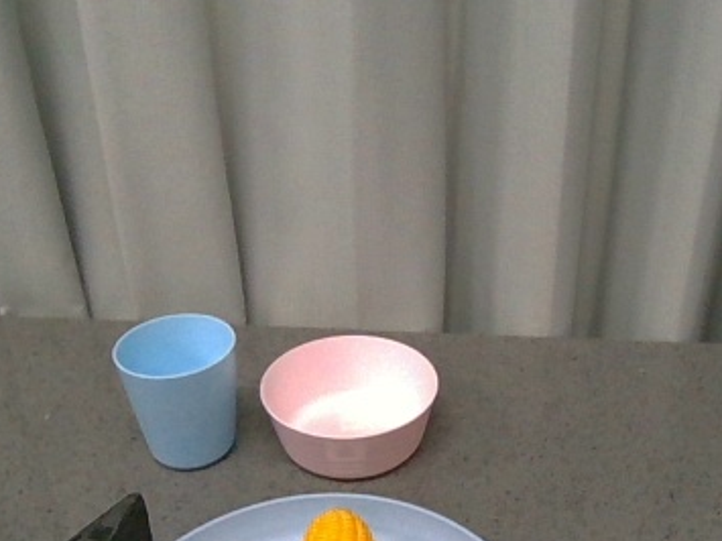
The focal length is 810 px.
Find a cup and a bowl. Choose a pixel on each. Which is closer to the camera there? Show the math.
Cup: pixel (177, 383), depth ≈ 50.0 cm
Bowl: pixel (348, 399), depth ≈ 60.6 cm
Depths: 50.0 < 60.6
Closer to the camera: cup
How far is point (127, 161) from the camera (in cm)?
63.0
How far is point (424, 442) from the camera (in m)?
0.571
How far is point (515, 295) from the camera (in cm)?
69.4
